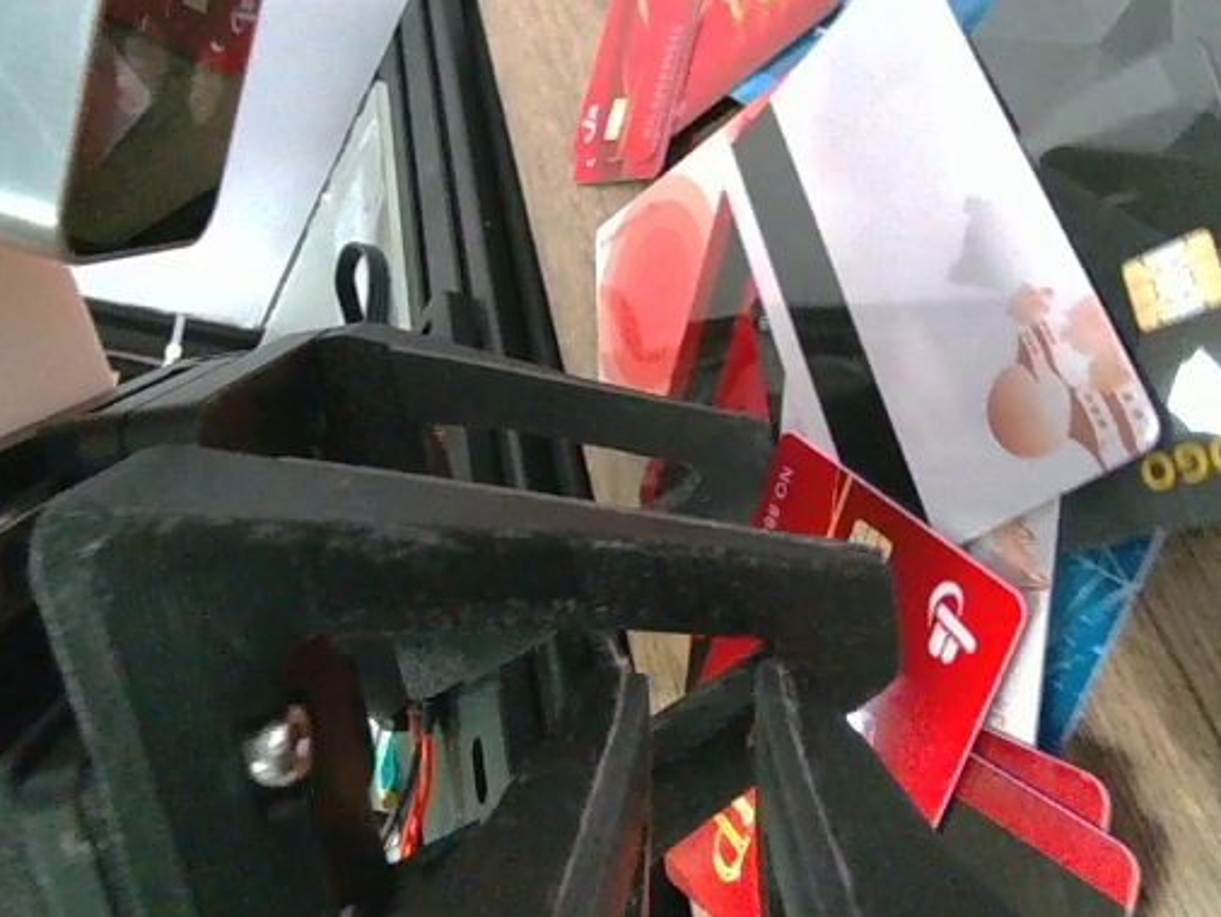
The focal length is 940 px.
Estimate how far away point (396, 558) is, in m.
0.08
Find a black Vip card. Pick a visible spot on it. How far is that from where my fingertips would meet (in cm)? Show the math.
Where the fingertips would meet: at (703, 723), depth ≈ 9.5 cm
Black Vip card: at (1140, 165), depth ≈ 11.5 cm
Forward = object depth - fingertip depth = 11.5 - 9.5 = 2.0 cm
Right of the fingertips ≈ 5.4 cm
Down from the fingertips ≈ -6.1 cm
Total distance = sqrt(forward^2 + right^2 + down^2) = sqrt(2.0^2 + 5.4^2 + (-6.1)^2) = 8.4 cm
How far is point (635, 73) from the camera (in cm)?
23.7
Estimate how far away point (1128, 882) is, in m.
0.11
